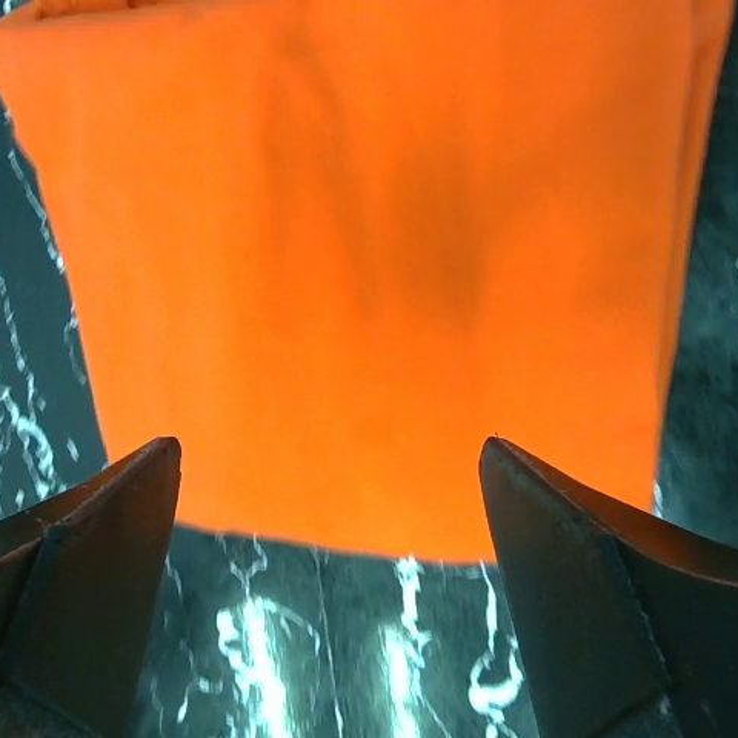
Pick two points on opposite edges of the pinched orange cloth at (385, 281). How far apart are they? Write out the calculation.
True size ≈ 21.9 cm
Endpoints: (69, 281), (683, 281)
Size in pixels = 683 − 69 = 614 px
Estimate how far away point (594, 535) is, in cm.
8.7
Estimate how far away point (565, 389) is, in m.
0.19
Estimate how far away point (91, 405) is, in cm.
29.4
